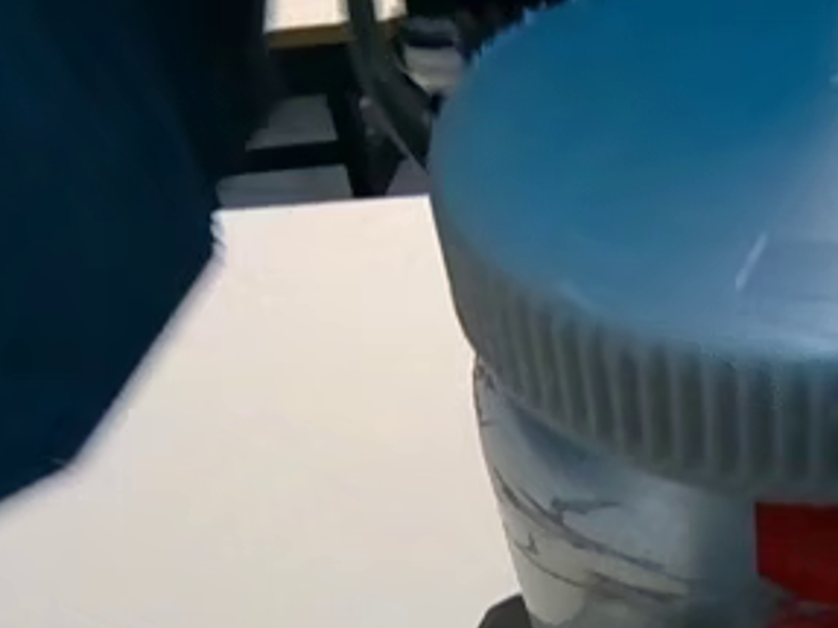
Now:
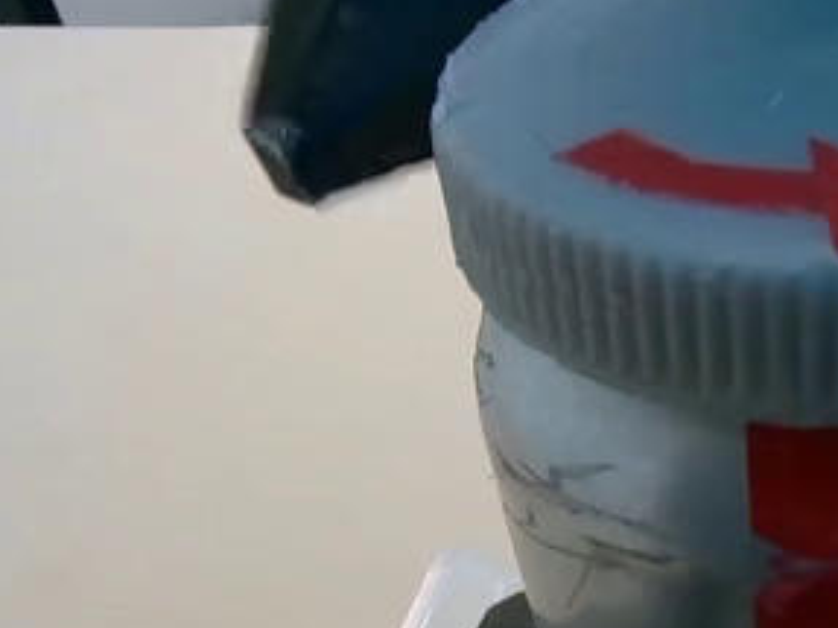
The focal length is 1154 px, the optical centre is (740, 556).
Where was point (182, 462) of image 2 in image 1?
out of view
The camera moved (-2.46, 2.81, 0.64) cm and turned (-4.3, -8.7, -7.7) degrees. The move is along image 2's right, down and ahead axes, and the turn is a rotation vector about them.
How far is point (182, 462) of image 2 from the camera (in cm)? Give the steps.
Match in image 1: out of view, so can't triangulate
Estimated depth ≈ 34.1 cm
